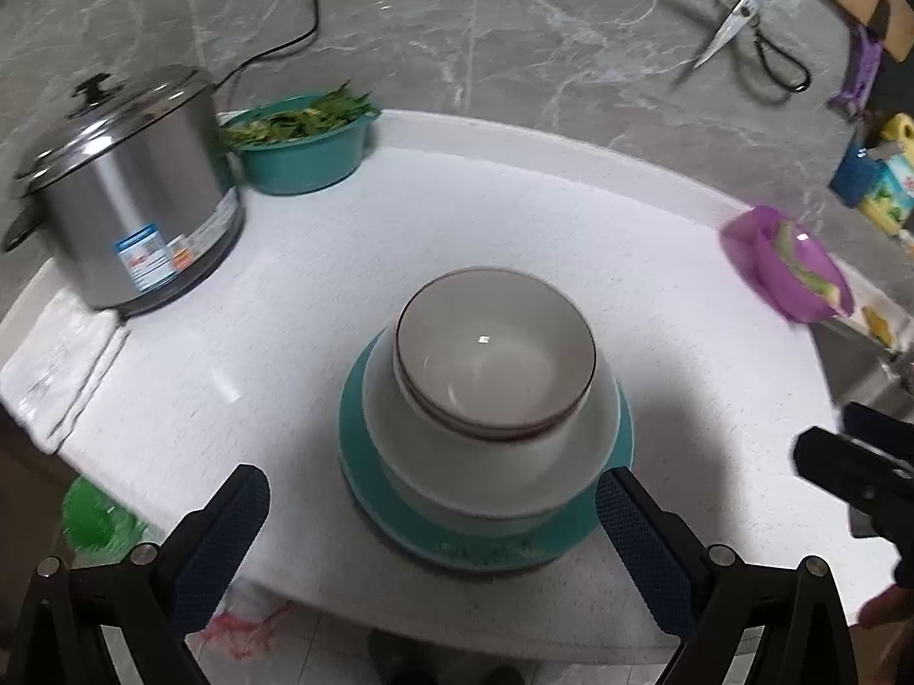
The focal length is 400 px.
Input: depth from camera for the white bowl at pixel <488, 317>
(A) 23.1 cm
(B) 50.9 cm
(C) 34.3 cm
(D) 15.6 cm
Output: A
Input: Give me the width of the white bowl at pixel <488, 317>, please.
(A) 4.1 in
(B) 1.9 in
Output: A
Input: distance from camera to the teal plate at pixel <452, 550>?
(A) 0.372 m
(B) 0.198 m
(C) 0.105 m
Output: B
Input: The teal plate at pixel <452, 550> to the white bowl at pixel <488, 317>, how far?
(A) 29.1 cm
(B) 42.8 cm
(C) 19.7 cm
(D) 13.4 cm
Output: D
